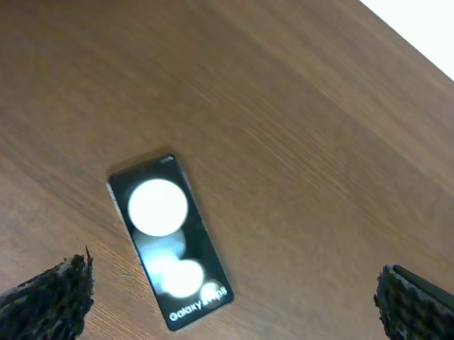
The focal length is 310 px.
**How far forward must the end effector still travel before its fingertips come level with the phone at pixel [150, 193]? I need it in inches. Answer in JSON.**
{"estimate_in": 7.6}

**Left or right of the gripper: the phone? Answer in JSON.**
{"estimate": "left"}

